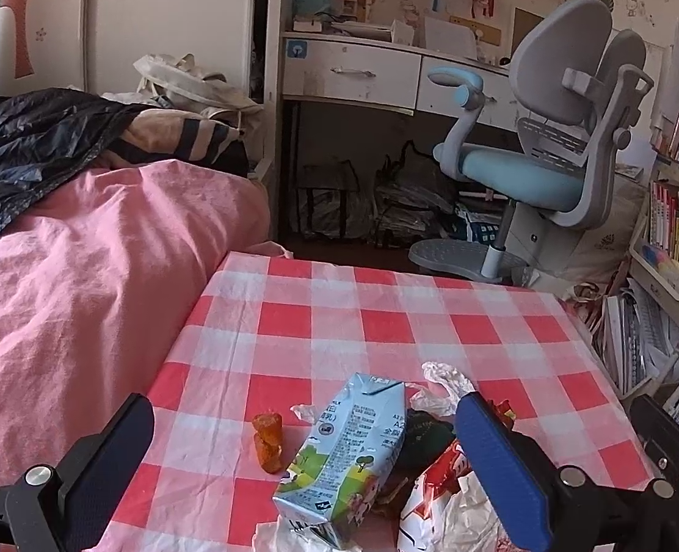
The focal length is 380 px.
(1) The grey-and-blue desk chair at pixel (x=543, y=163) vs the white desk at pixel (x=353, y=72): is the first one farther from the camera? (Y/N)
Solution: N
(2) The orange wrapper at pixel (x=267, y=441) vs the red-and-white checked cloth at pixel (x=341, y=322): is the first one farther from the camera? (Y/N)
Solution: N
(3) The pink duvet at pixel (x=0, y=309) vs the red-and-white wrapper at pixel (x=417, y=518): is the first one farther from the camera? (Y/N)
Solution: Y
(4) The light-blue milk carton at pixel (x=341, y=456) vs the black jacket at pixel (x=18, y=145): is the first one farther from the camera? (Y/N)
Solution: N
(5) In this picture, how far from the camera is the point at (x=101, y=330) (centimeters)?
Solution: It's about 29 centimeters away.
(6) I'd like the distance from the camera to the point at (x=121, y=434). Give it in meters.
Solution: 0.08 meters.
